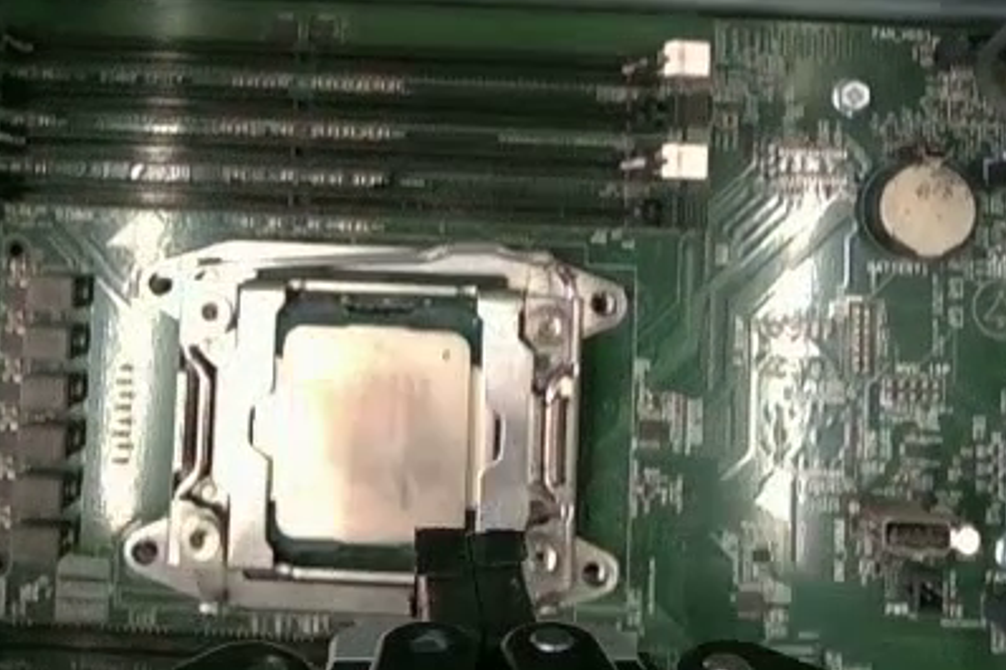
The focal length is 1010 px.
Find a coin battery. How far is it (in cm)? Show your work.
Pixel: (921, 206)
Opposite edges: (858, 208), (976, 208)
Size in pixels = 976 - 858 = 118 px
True size ≈ 2.4 cm
Depth = focal length × true size / size in pixels = 1010 × 2.4 / 118 = 20.5 cm
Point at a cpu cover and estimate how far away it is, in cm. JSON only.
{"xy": [200, 405], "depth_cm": 20.7}
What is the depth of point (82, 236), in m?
0.21
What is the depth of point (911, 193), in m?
0.21
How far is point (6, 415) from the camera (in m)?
0.21
